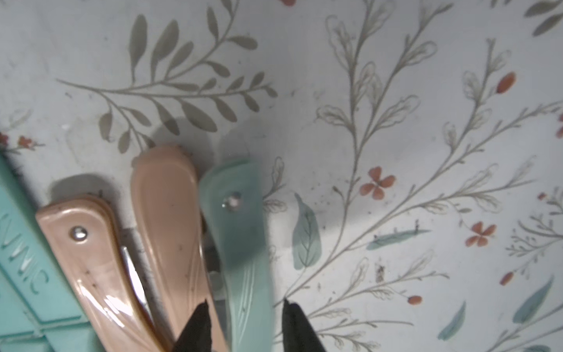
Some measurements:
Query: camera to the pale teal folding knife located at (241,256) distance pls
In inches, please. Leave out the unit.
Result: 4.1
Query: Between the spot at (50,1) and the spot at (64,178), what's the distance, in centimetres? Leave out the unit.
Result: 5.1
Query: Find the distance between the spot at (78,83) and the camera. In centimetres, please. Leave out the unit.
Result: 7.5
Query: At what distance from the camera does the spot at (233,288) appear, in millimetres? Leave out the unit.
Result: 108
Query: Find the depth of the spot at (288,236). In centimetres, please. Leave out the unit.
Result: 11.3
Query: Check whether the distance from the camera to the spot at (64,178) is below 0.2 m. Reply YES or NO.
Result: YES
